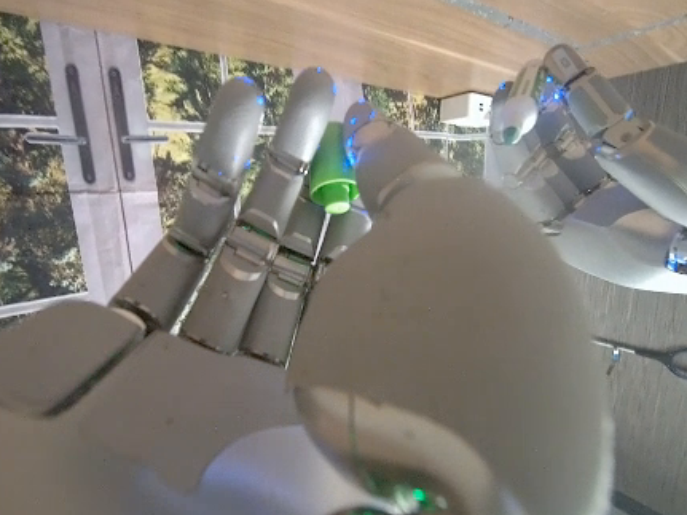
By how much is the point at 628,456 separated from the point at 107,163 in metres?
2.091

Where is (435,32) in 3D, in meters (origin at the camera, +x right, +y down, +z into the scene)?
(0.111, -0.258, 0.474)

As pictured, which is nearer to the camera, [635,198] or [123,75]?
[635,198]

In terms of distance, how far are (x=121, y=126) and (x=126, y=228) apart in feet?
0.391

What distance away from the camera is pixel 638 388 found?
5.134ft

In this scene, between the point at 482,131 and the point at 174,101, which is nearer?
the point at 174,101

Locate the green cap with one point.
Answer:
(332, 176)

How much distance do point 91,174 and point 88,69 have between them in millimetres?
113

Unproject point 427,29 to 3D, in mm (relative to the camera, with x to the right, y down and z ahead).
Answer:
(99, -256, 463)

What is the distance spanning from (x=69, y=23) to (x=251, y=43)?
20.7cm

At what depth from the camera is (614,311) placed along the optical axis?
161.7 centimetres

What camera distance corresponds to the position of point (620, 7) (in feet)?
1.464

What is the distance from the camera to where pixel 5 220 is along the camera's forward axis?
0.364 meters

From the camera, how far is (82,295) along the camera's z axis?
1.372 feet

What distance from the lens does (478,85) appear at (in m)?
0.714

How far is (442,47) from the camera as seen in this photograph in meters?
0.522

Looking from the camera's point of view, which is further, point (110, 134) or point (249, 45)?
point (249, 45)

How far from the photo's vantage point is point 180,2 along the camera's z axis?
35.9cm
